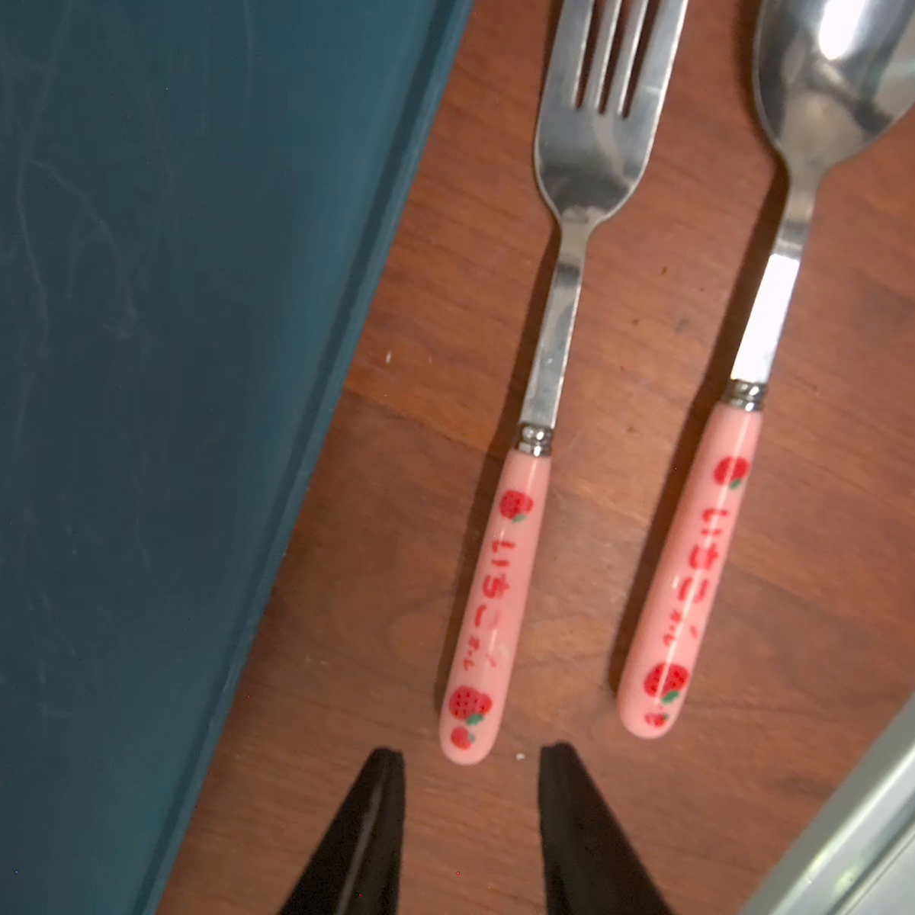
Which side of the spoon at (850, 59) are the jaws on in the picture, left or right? Left.
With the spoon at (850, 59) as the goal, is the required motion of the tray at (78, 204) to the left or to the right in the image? Right.
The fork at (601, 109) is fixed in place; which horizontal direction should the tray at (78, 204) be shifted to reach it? Right.
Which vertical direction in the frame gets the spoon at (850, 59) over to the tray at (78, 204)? Down.
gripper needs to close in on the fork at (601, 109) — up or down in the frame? Up.
